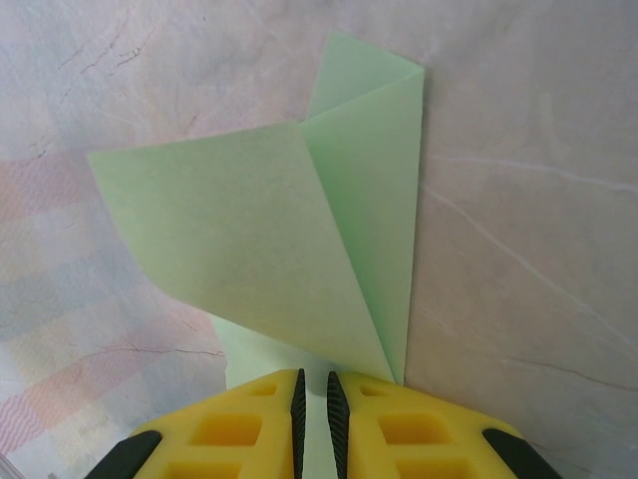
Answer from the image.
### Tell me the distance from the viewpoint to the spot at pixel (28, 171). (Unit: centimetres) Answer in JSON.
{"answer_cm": 15.3}

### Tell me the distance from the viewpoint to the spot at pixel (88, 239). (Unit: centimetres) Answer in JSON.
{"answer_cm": 14.3}

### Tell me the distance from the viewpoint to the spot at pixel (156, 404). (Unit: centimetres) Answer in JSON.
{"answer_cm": 15.8}

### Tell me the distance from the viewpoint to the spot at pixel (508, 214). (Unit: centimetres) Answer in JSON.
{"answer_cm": 5.8}

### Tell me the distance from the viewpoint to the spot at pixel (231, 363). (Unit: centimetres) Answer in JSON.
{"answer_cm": 11.3}

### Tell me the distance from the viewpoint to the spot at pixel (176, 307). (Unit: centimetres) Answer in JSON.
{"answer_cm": 12.3}

